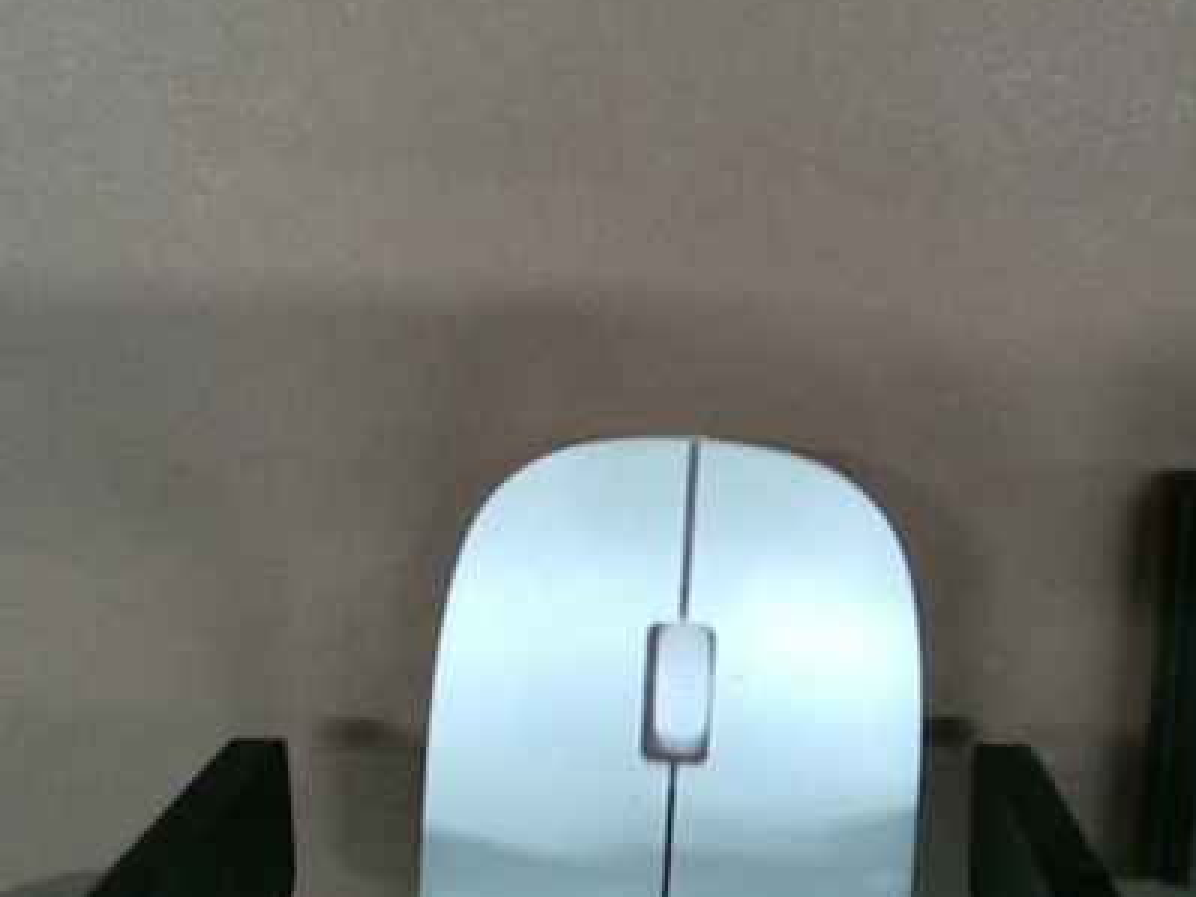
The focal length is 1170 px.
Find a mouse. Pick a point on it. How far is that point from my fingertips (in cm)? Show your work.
Where the fingertips would meet: at (632, 815), depth ≈ 16.4 cm
Mouse: at (672, 775), depth ≈ 12.6 cm
Forward = object depth − fingertip depth = 12.6 − 16.4 = -3.8 cm
Right of the fingertips ≈ 0.7 cm
Down from the fingertips ≈ -1.9 cm
Total distance = √(forward² + right² + down²) = √((-3.8)² + 0.7² + (-1.9)²) = 4.3 cm
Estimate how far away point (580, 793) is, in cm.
12.7
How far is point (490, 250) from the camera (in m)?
0.145
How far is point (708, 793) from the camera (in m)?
0.126
